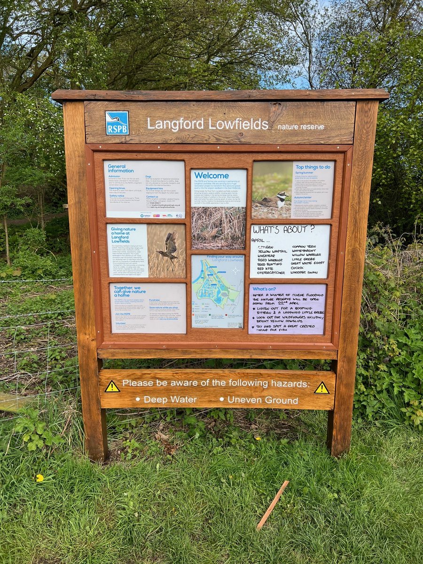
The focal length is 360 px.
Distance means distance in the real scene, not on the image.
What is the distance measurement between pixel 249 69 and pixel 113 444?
41.2ft

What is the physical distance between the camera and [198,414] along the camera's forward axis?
125 inches

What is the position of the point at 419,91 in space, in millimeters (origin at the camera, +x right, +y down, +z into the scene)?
(3844, -3522, 6668)

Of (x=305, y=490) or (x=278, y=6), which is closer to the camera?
(x=305, y=490)

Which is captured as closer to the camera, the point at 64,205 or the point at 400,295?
the point at 400,295

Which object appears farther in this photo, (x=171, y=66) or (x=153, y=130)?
(x=171, y=66)

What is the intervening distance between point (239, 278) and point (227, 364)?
120 cm

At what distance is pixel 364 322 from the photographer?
342cm

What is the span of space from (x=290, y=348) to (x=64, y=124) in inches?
83.3

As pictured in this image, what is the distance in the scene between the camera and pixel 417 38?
6.75m

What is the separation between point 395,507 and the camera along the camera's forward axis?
7.88ft

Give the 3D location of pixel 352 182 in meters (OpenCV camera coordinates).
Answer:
(0.93, -0.66, 2.38)

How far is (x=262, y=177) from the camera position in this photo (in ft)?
7.82

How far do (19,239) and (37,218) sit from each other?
104 inches

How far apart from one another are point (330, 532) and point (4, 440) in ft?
7.68

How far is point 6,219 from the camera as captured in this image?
952cm

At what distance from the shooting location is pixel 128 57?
10945 millimetres

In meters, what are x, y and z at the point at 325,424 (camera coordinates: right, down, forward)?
(0.99, 1.24, 3.13)

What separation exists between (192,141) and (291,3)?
12908 mm

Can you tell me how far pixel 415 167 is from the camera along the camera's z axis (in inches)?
284

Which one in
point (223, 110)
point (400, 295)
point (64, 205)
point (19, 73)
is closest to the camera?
point (223, 110)

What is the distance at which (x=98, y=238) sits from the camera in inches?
96.7

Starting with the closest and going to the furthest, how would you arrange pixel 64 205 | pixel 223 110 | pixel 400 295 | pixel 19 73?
pixel 223 110
pixel 400 295
pixel 64 205
pixel 19 73
